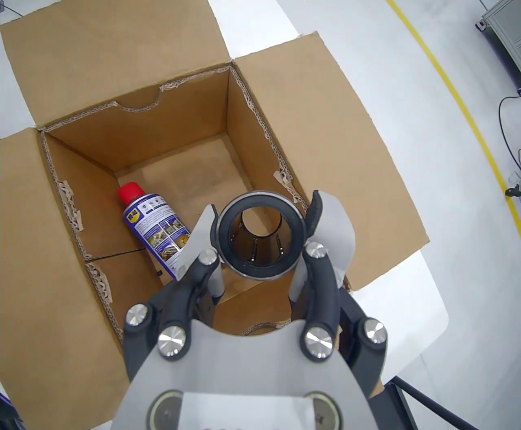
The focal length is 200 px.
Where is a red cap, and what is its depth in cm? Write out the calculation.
Position in the image: (131, 190)
Endpoints: (120, 198), (139, 186)
Size in the image = sqrt((139 - 120)^2 + (198 - 186)^2) = 22 px
Actual size: about 3.2 cm
Depth = focal length * actual size / size in the image = 200 * 3.2 / 22 = 29.1 cm
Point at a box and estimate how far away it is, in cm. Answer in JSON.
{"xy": [143, 96], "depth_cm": 21.5}
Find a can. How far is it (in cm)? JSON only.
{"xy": [149, 217], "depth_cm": 27.7}
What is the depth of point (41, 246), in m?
0.173
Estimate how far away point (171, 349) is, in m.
0.054
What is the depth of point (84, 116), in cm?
19.7
